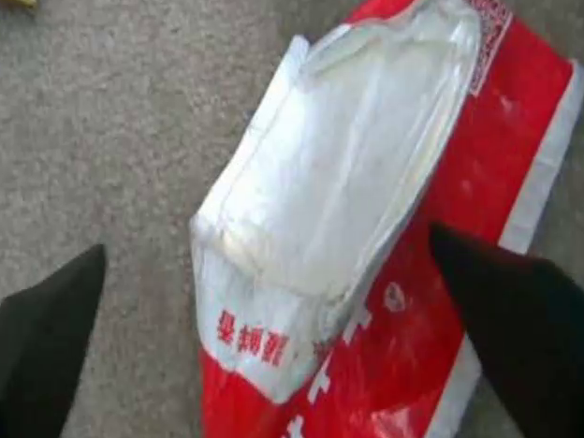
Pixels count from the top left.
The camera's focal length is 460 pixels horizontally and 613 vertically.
Please tell me the depth of the red-white wrapper seen at 384,244 as seen from the camera. (Unit: centimeters) A rough figure will do. Say it as you would aloud.
thirteen centimetres
What's the depth to pixel 460,205 in centimeters? A rough figure will do. Say it as you would aloud.
sixteen centimetres
How far away from the viewer does pixel 237,114 sit in centimeters? A rough figure will do. Say it as you would aloud.
seventeen centimetres
